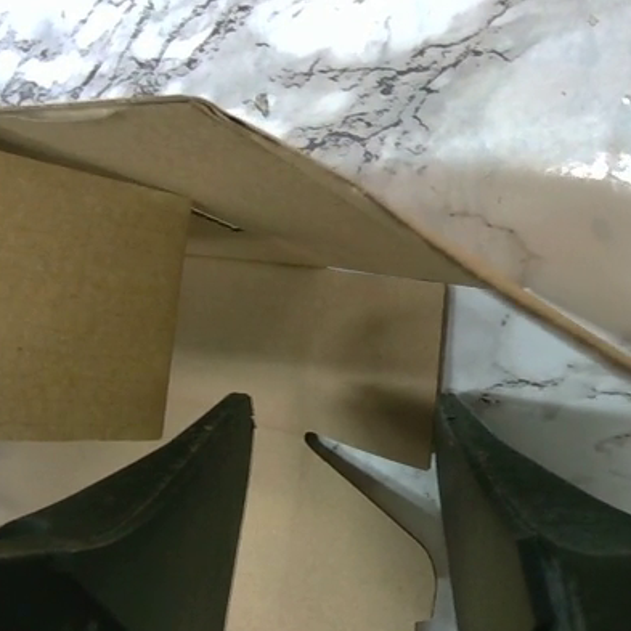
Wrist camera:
Must the end effector translate rightward to align with the box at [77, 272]?
(A) No
(B) Yes
(A) No
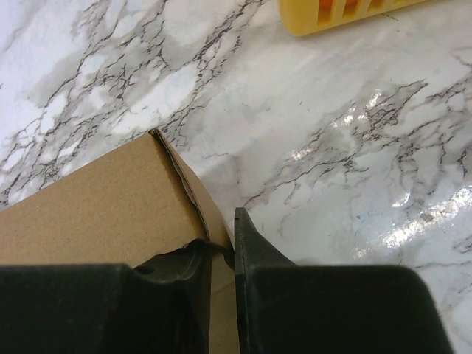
Must the end effector translate rightward to align with the yellow basket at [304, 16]?
(A) No
(B) Yes
(B) Yes
